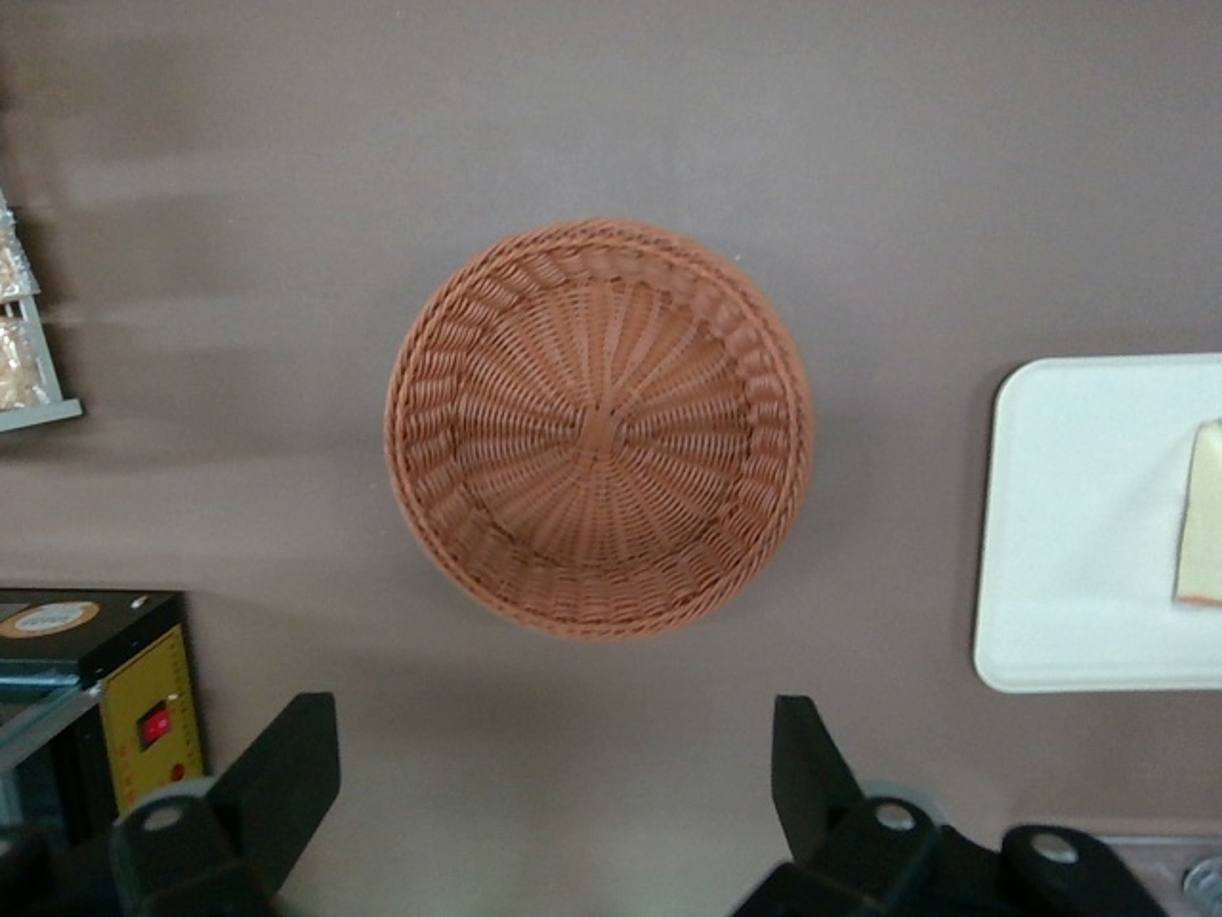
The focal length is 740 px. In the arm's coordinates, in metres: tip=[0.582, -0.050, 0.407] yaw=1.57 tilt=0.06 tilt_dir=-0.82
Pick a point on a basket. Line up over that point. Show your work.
Basket: pixel (600, 425)
Going straight down, the gripper lands at: (620, 429)
Offset right in the picture ~ -0.015 m
Offset up in the picture ~ 0.003 m
Picture right, in the arm's axes = (cos(yaw), sin(yaw)) = (cos(1.57), sin(1.57)) = (0.001, 1.000)
Picture up, in the arm's axes = (-sin(yaw), cos(yaw)) = (-1.000, 0.001)
Move = offset right * picture right + offset up * picture up = -0.015 * (0.001, 1.000) + 0.003 * (-1.000, 0.001) = (-0.003, -0.015) m
New position = tip + move = (0.582, -0.050) + (-0.003, -0.015) = (0.579, -0.065) m
Distance to move = sqrt((-0.003)**2 + (-0.015)**2) = 0.015 m
Lined up already (within 0.02 m)? 0.015 < 0.02, so yes
